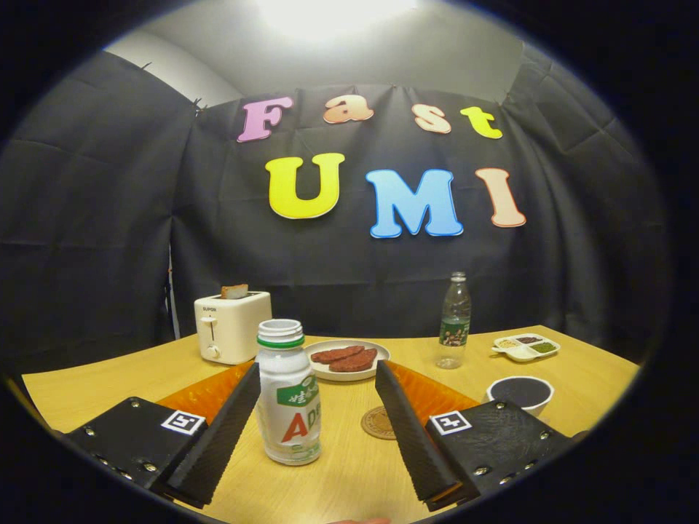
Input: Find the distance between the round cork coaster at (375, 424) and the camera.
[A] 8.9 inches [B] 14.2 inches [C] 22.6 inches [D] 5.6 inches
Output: A
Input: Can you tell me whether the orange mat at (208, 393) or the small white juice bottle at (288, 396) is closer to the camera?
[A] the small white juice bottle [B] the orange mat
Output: B
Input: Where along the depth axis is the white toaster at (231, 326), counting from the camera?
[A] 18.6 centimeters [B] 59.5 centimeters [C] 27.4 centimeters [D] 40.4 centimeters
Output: D
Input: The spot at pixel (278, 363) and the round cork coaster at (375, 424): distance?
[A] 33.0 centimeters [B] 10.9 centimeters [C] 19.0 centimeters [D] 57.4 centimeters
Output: C
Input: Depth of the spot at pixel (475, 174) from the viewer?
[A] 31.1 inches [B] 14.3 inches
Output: A
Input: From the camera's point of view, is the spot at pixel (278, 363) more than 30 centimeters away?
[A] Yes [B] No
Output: B
